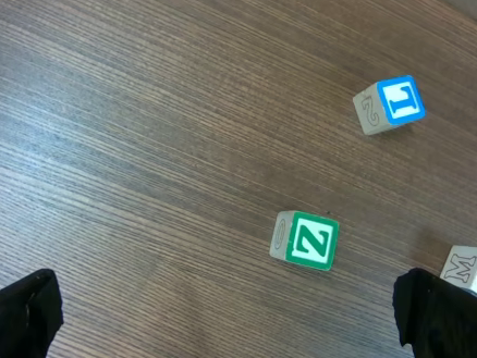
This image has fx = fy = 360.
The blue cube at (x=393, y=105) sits 19 centimetres from the gripper's fingertips.
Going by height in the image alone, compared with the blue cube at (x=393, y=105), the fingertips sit lower.
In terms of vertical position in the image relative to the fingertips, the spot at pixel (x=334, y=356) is further down.
